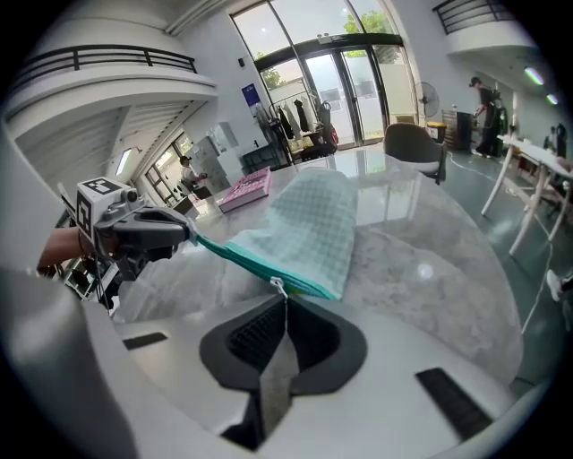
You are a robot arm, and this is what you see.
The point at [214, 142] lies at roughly 105 inches from the camera.
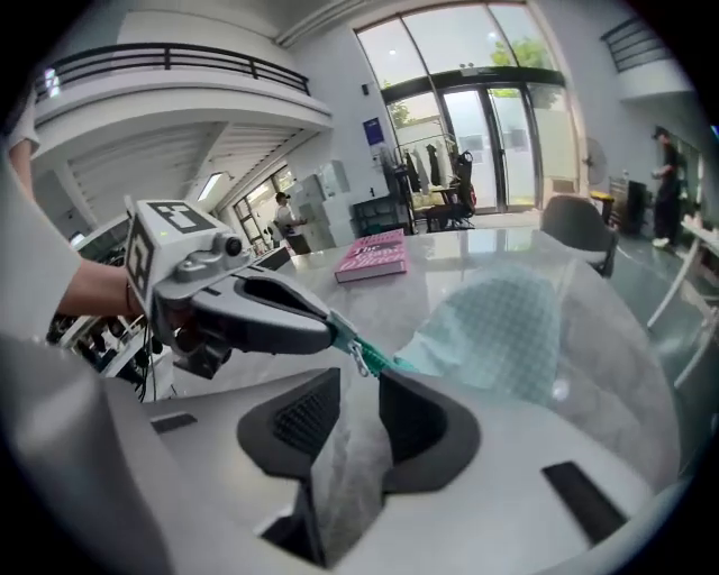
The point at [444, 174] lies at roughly 88 inches from the camera.
